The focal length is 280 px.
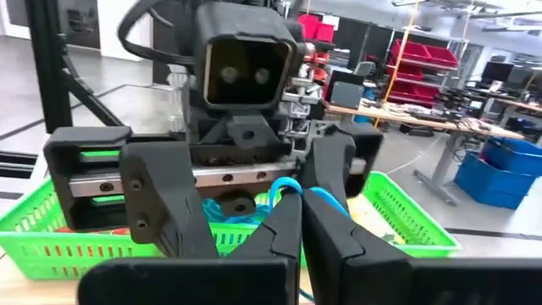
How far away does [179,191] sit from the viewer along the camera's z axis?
0.118m

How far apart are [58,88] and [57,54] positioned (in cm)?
6.0

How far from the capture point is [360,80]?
2.081 metres

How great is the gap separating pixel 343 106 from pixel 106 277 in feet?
7.268

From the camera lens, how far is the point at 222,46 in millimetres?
128

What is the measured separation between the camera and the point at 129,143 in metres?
0.119

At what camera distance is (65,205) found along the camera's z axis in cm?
12.8

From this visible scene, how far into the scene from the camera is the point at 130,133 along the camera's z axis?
0.134m

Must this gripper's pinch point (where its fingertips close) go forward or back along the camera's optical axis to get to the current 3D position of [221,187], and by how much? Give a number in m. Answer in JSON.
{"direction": "forward", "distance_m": 0.052}

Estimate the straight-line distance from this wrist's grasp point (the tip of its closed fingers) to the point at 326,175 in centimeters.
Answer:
3.8

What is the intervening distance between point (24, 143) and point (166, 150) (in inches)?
110.65

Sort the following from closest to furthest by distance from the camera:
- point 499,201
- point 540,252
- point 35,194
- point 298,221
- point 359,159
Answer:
1. point 298,221
2. point 359,159
3. point 35,194
4. point 540,252
5. point 499,201

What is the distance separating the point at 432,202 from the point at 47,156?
2.915 metres

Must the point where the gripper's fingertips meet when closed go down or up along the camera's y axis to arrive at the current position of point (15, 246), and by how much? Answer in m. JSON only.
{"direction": "down", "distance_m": 0.046}

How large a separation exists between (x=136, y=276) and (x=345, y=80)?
7.182ft

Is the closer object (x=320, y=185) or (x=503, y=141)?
(x=320, y=185)

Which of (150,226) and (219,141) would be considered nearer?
(150,226)

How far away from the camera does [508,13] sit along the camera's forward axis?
166.59 inches

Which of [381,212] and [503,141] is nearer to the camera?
[381,212]

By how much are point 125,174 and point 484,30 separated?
19.132 ft

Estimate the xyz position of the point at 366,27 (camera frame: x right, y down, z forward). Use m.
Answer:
(1.393, -1.873, 4.017)

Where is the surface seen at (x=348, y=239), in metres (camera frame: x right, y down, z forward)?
(0.018, 0.020, 0.065)

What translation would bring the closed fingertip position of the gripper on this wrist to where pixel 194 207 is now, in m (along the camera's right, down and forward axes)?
(-0.043, 0.004, 0.006)

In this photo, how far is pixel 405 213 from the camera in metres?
0.327

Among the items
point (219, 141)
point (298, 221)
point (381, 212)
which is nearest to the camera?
point (298, 221)

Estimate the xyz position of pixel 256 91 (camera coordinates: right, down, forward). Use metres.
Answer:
(-0.009, -0.036, 0.154)

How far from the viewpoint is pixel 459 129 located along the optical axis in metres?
2.235
